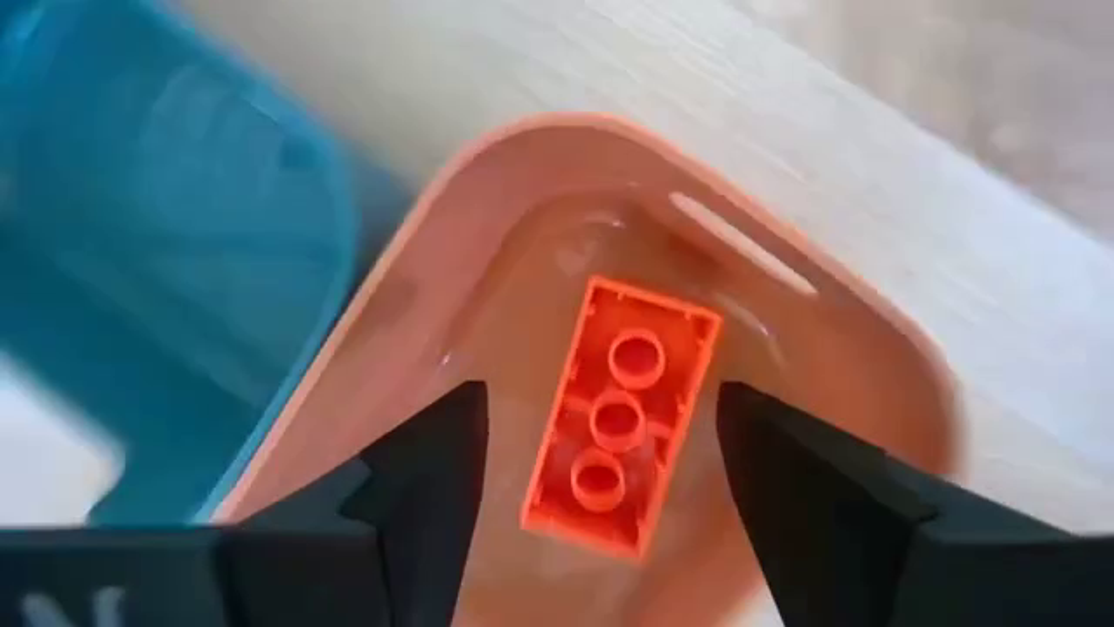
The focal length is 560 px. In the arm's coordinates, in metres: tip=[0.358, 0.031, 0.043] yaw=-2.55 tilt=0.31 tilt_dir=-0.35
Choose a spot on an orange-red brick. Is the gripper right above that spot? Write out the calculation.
Orange-red brick: pixel (618, 418)
Spot straight below the gripper: (615, 385)
Error right in the picture: about 0.001 m
Error up in the picture: about -0.008 m
Picture right, in the arm's axes = (cos(yaw), sin(yaw)) = (cos(-2.55), sin(-2.55)) = (-0.830, -0.558)
Picture up, in the arm's axes = (-sin(yaw), cos(yaw)) = (0.558, -0.830)
Move = error right * picture right + error up * picture up = 0.001 * (-0.830, -0.558) + (-0.008) * (0.558, -0.830) = (-0.005, 0.006) m
Target = tip + move = (0.358, 0.031) + (-0.005, 0.006) = (0.353, 0.037) m
Length of the move = sqrt((-0.005)^2 + 0.006^2) = 0.008 m
Lined up (within 0.02 m)? 0.008 < 0.02, so yes
